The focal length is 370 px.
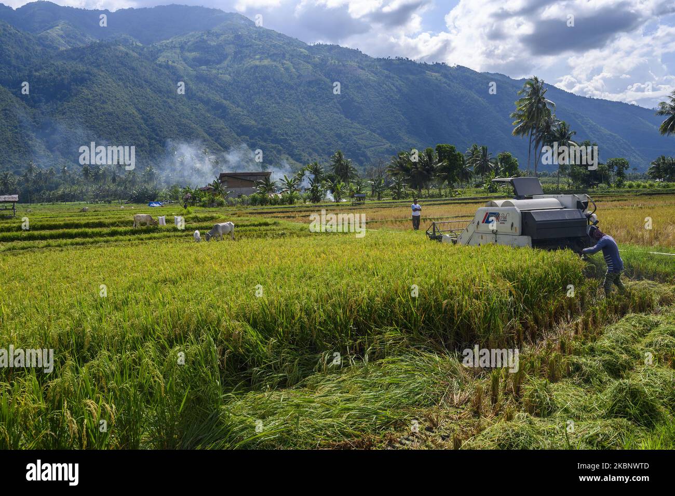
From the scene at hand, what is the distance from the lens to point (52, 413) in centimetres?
281

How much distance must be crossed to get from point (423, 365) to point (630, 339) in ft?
10.0

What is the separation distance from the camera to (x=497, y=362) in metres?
4.69

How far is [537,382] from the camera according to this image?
4.02 meters

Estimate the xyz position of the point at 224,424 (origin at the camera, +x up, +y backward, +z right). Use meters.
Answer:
(-1.50, -3.15, -0.96)

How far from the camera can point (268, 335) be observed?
182 inches

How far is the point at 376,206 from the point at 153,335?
3502 centimetres

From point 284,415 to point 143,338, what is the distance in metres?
2.05

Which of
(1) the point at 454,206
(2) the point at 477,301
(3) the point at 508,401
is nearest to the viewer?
(3) the point at 508,401

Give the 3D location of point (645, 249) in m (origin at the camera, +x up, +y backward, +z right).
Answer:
(-0.05, -9.91, 8.28)

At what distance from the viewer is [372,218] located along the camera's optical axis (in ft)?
84.7

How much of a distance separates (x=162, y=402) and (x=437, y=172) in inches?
2326

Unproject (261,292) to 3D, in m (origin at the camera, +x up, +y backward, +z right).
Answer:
(-0.64, -5.35, -1.10)

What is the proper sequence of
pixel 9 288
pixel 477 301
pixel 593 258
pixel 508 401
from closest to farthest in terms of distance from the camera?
pixel 508 401 < pixel 477 301 < pixel 9 288 < pixel 593 258

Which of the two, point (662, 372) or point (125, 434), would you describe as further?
point (662, 372)

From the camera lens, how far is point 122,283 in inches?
267

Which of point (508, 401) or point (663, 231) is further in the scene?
point (663, 231)

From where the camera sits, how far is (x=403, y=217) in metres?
26.0

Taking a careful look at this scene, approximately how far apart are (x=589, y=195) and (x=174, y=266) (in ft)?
155

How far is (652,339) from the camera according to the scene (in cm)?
497

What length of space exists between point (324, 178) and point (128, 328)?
2845 inches

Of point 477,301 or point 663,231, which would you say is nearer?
point 477,301
